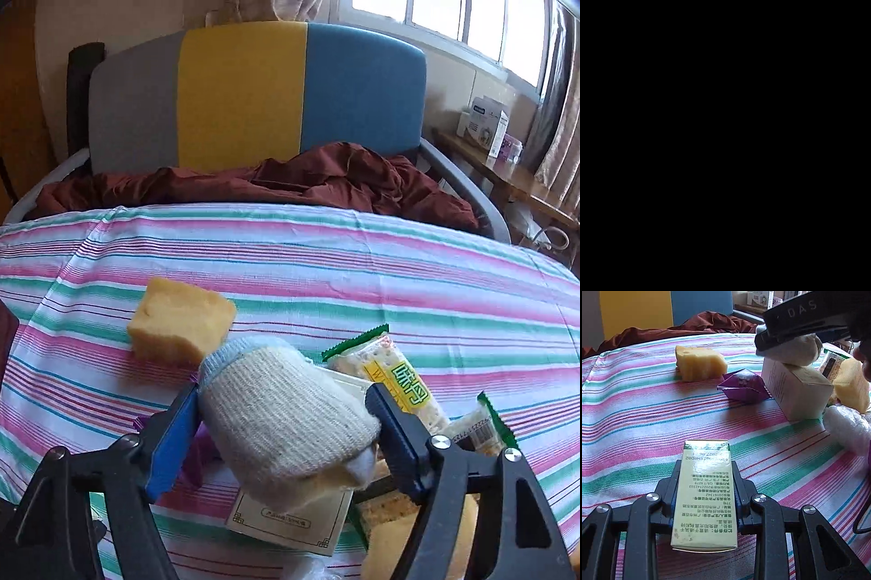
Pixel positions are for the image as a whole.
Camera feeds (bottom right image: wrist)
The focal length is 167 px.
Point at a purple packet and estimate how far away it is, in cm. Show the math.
Position in the image: (744, 388)
Edge pixels: (723, 380), (766, 389)
Span in the image = sqrt((766 - 723)^2 + (389 - 380)^2) = 44 px
Physical span: about 4.7 cm
Distance = focal length * physical span / span in the image = 167 * 4.7 / 44 = 17.8 cm
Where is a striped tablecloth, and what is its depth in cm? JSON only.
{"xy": [641, 417], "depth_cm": 16.6}
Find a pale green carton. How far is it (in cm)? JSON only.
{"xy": [704, 499], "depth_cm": 7.8}
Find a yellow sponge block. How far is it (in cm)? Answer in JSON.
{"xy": [699, 362], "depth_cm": 20.6}
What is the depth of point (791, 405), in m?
0.16
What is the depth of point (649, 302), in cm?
66.4
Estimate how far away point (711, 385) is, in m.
0.21
